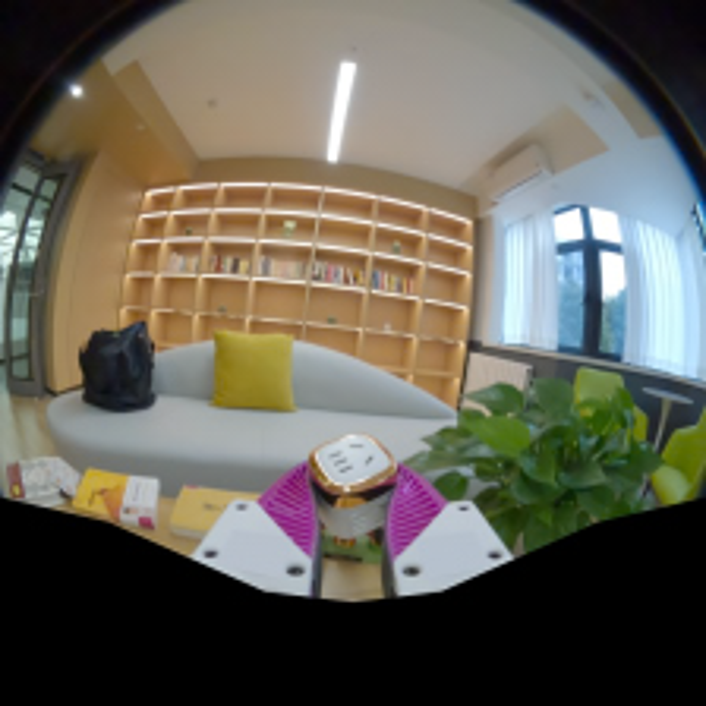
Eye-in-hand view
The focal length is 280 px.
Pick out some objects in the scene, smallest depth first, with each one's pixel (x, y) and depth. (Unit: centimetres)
yellow book: [196, 509], 37.4 cm
gray sofa: [181, 439], 74.5 cm
yellow pillow: [250, 370], 119.4 cm
white air conditioner: [527, 168], 151.2 cm
white curtain: [527, 291], 238.5 cm
wooden bookshelf: [386, 282], 276.9 cm

